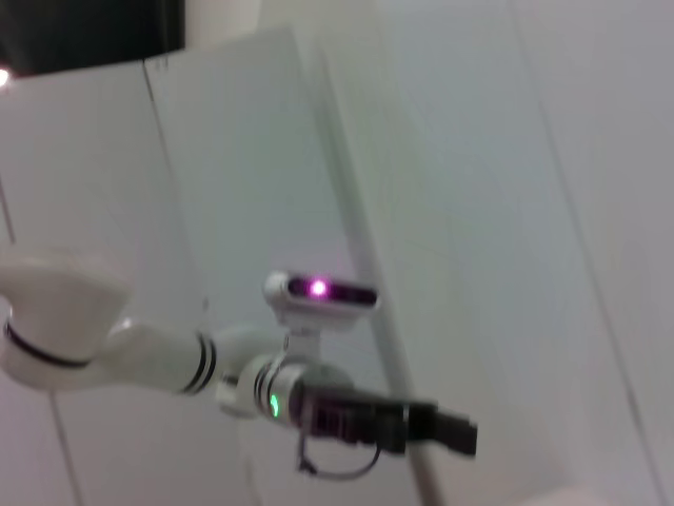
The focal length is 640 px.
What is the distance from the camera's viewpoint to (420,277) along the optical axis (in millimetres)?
1206

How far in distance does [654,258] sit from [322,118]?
0.951 meters

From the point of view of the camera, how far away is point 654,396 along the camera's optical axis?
0.700 metres

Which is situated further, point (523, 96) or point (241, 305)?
point (241, 305)

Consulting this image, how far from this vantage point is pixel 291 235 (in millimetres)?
1437

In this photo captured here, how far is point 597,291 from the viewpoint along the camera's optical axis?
748 millimetres

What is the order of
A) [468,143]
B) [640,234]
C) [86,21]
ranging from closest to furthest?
[640,234]
[468,143]
[86,21]

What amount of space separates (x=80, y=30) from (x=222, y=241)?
309.0 centimetres

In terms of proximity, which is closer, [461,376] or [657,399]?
[657,399]

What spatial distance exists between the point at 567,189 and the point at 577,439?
0.339 m

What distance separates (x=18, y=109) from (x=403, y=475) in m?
1.133

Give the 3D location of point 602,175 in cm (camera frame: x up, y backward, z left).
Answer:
(8.7, -70.0, -28.2)

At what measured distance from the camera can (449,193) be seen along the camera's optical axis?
3.382 ft

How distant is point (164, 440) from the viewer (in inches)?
53.27

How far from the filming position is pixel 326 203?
144.8cm

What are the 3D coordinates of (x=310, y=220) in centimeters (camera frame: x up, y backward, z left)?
(7.8, -144.3, 7.7)

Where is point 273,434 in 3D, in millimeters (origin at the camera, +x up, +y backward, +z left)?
(-391, -1392, 154)

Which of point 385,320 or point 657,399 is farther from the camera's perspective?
point 385,320

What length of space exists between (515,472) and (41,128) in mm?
1128

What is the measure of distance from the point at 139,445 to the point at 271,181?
628mm

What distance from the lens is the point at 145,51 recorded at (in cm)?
396.9

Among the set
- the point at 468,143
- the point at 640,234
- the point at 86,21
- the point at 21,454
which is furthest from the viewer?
the point at 86,21

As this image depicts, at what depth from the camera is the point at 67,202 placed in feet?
4.391
